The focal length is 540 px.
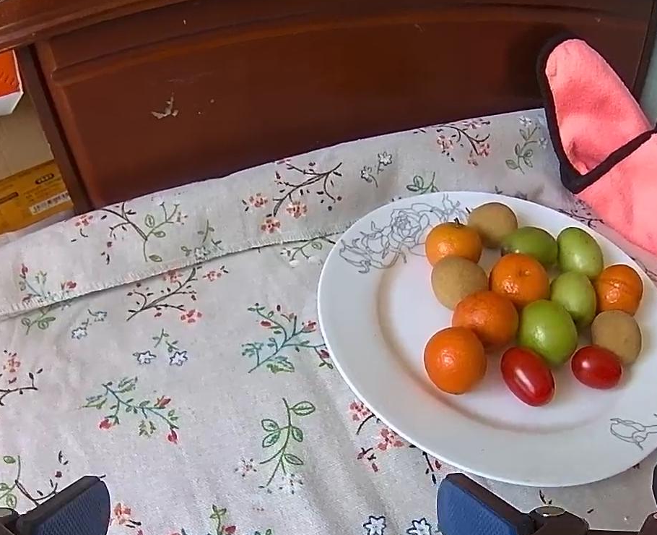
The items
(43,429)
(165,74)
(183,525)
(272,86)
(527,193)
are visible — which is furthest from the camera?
(527,193)

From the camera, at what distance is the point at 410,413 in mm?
221

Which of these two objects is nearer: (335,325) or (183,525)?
(183,525)

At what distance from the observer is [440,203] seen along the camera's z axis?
0.336m

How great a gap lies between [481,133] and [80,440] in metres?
0.304

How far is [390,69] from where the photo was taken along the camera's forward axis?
32.2 cm

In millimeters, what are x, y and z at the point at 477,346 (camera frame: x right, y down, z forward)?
(66, 33, 230)

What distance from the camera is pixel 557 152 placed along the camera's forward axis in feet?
1.174

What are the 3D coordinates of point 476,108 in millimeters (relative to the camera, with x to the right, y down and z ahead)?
(105, -114, 362)

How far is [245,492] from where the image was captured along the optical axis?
0.695ft

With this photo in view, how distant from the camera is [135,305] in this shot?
29.3 cm

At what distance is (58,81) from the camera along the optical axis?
26.3 cm

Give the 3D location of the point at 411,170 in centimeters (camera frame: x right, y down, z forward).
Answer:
(5.2, -6.2, 33.5)

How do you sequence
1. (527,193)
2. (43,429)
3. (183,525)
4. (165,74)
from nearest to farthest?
(183,525)
(43,429)
(165,74)
(527,193)

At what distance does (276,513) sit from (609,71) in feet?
1.154

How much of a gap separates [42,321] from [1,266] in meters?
0.047

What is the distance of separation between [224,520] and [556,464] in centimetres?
14.3

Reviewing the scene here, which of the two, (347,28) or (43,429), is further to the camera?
(347,28)

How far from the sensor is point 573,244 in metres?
0.289

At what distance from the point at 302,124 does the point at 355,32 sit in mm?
68

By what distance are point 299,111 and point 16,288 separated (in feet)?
0.668

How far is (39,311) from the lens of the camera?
0.293 meters

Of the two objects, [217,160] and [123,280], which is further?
[217,160]
